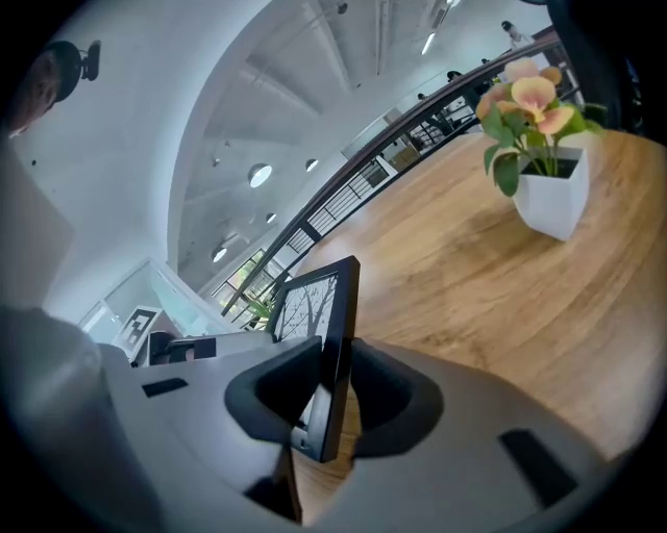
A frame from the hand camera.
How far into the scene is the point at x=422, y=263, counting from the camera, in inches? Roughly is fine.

8 in

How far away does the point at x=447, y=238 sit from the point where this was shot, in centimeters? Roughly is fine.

19 cm

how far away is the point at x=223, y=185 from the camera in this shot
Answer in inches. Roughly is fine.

132 in

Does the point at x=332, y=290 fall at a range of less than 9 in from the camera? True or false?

true

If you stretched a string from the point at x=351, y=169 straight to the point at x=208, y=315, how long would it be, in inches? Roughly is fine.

99 in

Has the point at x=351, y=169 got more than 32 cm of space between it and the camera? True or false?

true

